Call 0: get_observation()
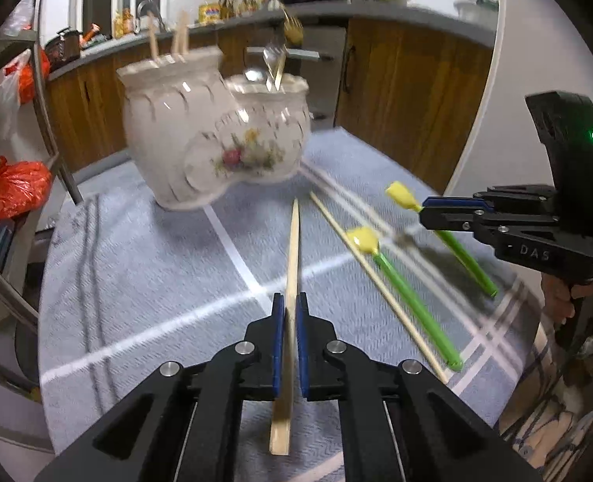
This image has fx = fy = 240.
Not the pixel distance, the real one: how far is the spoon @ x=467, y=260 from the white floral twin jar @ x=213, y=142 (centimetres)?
The segment joining the spoon @ x=467, y=260 and the white floral twin jar @ x=213, y=142 has a length of 22.3 cm.
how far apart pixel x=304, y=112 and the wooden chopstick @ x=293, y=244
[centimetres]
The estimated distance from the wooden chopstick @ x=293, y=244 to pixel x=304, y=112 is 12.4 cm.
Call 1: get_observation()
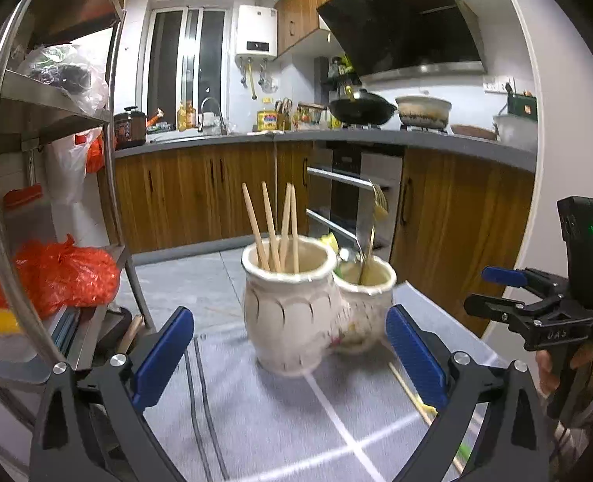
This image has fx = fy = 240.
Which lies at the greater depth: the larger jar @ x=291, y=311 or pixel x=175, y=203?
Seen from the camera, of the larger jar @ x=291, y=311 and pixel x=175, y=203 the further one is pixel x=175, y=203.
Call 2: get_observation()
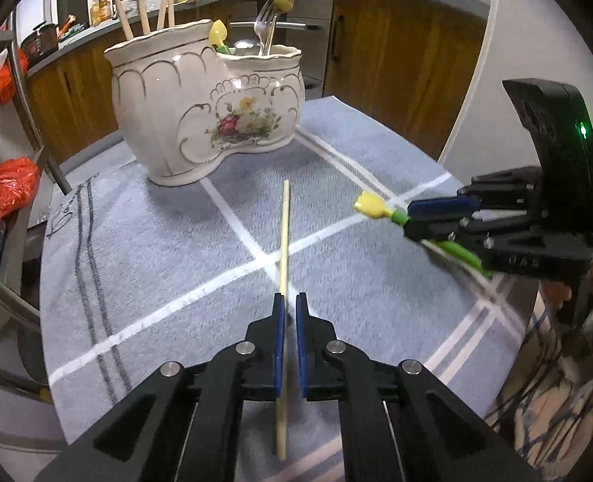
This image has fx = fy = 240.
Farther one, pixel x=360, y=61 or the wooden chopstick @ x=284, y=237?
Of pixel x=360, y=61 and the wooden chopstick @ x=284, y=237, the more remote from the camera is pixel x=360, y=61.
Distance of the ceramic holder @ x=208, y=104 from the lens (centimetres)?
The picture puts the ceramic holder @ x=208, y=104 at a depth of 14.3 cm.
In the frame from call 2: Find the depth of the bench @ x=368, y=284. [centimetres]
The range from the camera to the bench @ x=368, y=284 is 14.7 cm.
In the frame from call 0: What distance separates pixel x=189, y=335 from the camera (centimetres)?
Relative to the camera, pixel x=189, y=335 sits at a depth of 12.6 cm.
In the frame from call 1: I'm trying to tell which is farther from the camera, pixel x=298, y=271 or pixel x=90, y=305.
In terms of distance to the camera, between pixel x=298, y=271 and pixel x=90, y=305 the larger belongs to pixel x=90, y=305.
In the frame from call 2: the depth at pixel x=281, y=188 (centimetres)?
Measured from the camera, pixel x=281, y=188 is 19.4 cm away.
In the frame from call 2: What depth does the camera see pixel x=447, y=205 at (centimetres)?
By my estimate, pixel x=447, y=205 is 15.2 cm from the camera.
